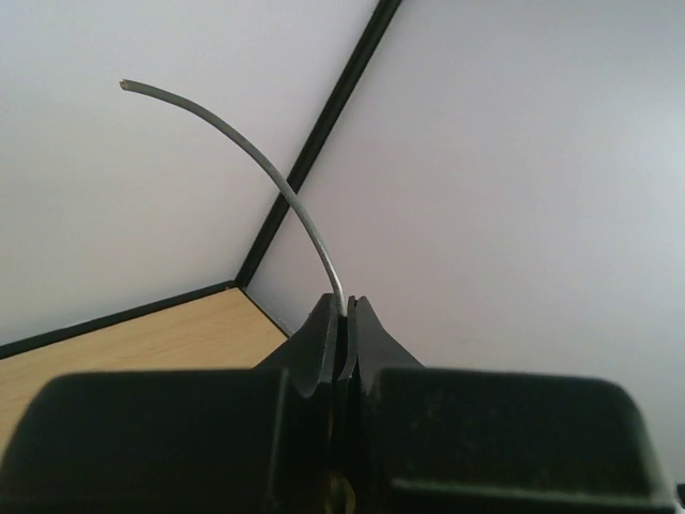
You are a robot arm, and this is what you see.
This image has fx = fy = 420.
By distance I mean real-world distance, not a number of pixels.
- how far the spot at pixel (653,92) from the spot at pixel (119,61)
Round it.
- About 75 centimeters, straight-line.
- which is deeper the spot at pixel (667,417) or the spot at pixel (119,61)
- The spot at pixel (667,417) is the farther one.
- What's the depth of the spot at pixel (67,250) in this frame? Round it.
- The camera is 62 centimeters from the spot at pixel (67,250).
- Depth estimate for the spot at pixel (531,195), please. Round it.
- Approximately 73 centimeters.
